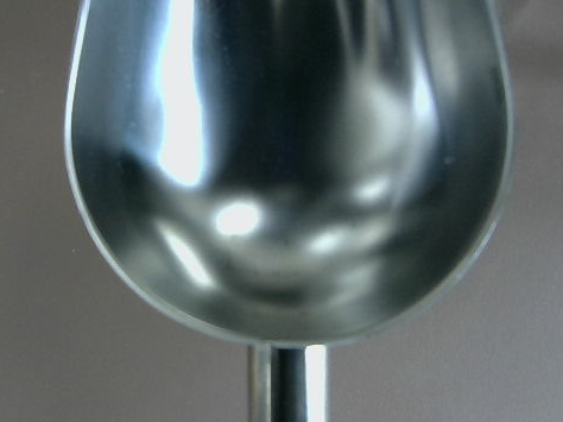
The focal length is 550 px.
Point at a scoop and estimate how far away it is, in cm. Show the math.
Position in the image: (289, 136)
Edges: (71, 180), (504, 180)
Span in pixels = 504 − 71 = 433 px
True span ≈ 12.9 cm
Depth = focal length × true span ÷ span in pixels = 550 × 12.9 ÷ 433 = 16.4 cm
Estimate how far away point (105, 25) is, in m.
0.173
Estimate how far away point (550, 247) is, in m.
0.340
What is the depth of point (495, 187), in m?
0.150
